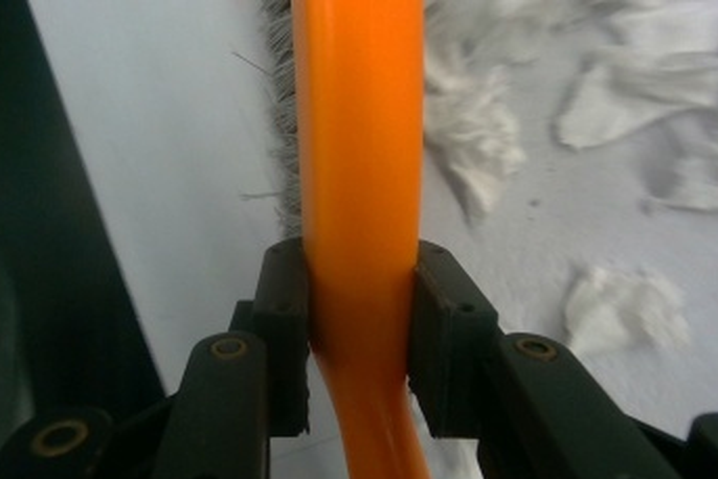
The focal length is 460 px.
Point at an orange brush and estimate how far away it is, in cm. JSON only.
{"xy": [359, 157], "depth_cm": 8.3}
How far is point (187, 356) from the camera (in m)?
0.175
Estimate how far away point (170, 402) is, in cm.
7.0
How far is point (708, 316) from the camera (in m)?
0.142
